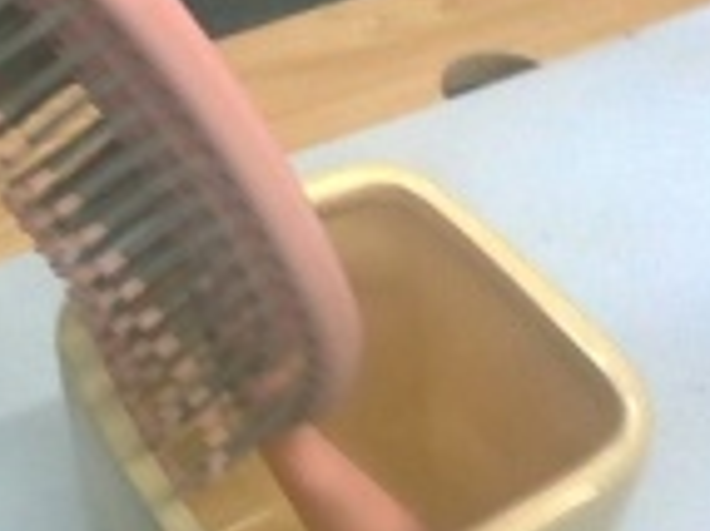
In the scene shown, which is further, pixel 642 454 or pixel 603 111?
pixel 603 111

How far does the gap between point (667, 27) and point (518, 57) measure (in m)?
0.059

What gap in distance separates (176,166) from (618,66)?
0.339 metres

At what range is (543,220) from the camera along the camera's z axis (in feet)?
1.220

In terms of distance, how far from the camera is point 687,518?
0.302 meters

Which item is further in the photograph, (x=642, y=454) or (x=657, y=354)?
(x=657, y=354)

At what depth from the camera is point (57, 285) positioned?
0.334 m

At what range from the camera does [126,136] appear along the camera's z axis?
123mm

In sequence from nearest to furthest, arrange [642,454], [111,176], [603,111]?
[111,176] → [642,454] → [603,111]

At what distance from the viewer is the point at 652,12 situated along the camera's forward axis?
489 mm

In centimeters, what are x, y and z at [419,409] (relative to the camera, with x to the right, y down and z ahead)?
(1.3, 3.2, 24.9)

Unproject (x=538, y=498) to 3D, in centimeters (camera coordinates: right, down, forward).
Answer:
(2.7, 3.5, 17.2)

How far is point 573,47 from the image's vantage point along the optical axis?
1.538 ft

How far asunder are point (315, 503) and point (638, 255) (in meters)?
0.193

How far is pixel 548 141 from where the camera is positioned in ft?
1.310

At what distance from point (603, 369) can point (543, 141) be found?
22.1cm

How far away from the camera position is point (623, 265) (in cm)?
36.1

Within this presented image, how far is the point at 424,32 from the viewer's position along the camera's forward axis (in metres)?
0.472

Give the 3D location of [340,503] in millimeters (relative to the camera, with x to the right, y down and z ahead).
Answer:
(-3, 44, 204)

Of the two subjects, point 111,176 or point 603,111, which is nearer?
point 111,176

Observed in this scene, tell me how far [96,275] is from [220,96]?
33 millimetres

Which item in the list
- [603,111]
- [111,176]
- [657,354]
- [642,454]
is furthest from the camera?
[603,111]
